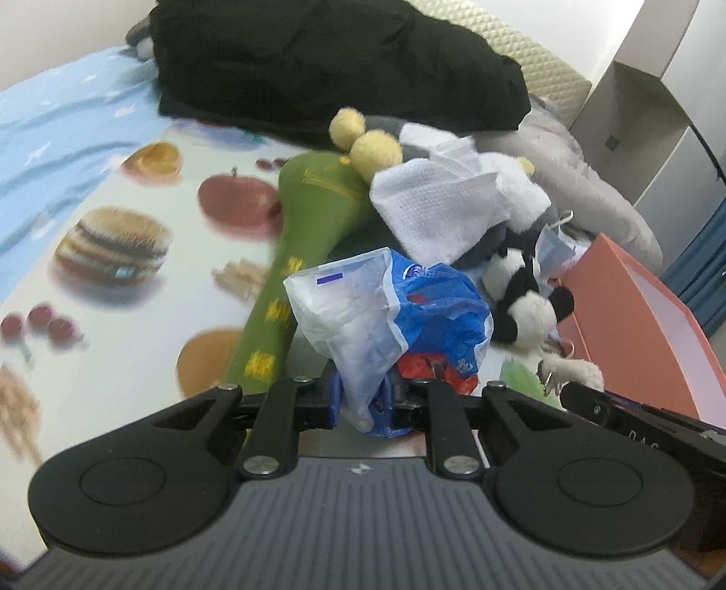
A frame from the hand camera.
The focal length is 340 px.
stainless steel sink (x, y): not in view
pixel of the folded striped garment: not in this picture
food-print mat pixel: column 114, row 272
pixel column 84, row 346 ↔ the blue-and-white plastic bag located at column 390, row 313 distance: 0.18 m
